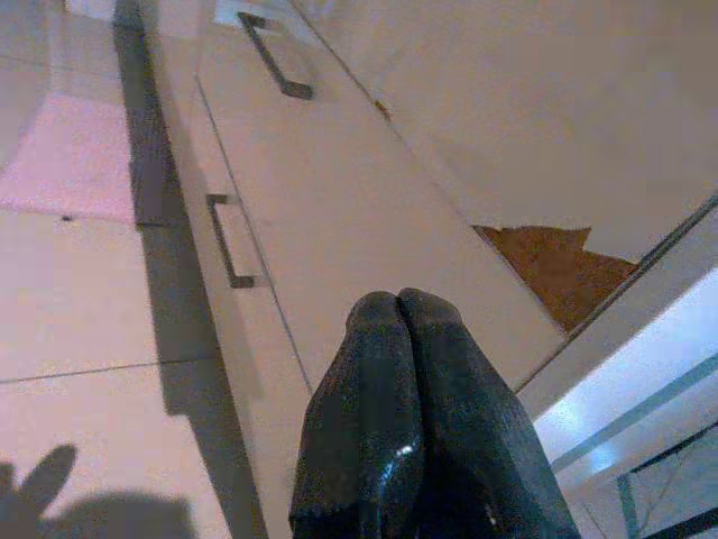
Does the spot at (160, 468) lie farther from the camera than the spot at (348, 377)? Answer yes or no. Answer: yes
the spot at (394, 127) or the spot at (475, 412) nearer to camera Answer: the spot at (475, 412)
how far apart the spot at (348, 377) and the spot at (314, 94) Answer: 38.4 cm
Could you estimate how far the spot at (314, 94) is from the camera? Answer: 40.8 cm
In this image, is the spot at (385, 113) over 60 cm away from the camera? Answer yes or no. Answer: no
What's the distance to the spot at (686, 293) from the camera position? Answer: 15.8 cm
